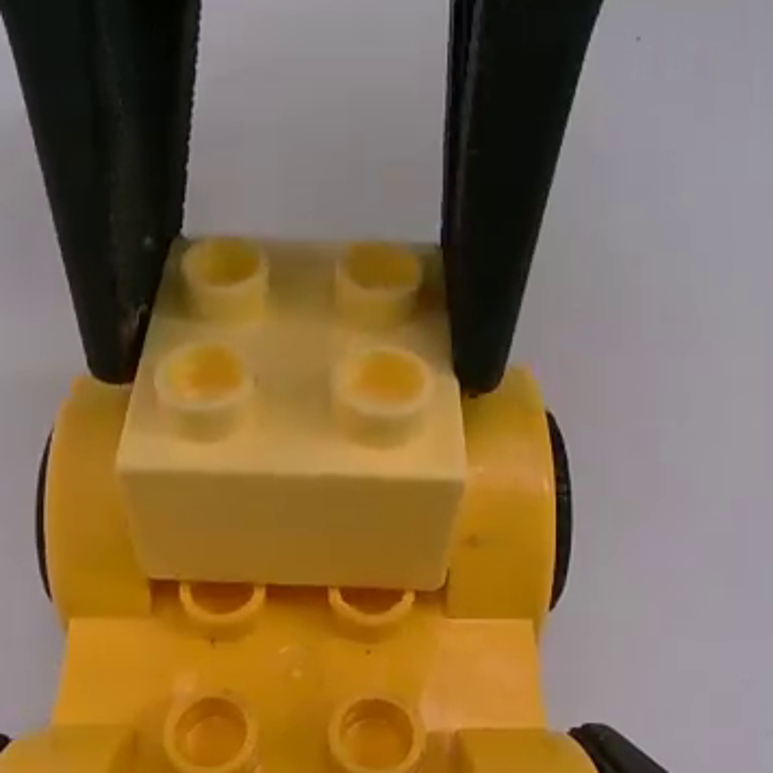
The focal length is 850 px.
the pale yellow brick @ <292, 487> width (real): 3.2 centimetres.
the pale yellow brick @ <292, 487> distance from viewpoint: 7.8 centimetres.
